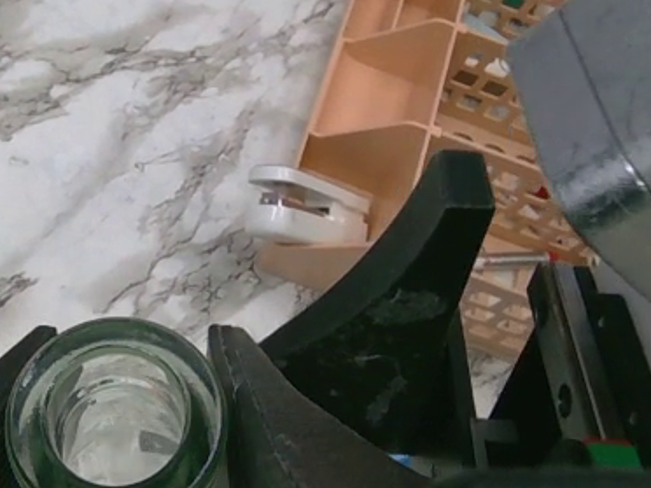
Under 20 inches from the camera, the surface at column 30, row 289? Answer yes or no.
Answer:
yes
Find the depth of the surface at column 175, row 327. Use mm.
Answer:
458 millimetres
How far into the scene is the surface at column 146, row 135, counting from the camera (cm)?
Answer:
50.1 centimetres
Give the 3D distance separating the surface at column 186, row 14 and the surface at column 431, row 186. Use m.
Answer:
0.424 metres
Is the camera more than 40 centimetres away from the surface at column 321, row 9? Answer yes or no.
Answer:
yes
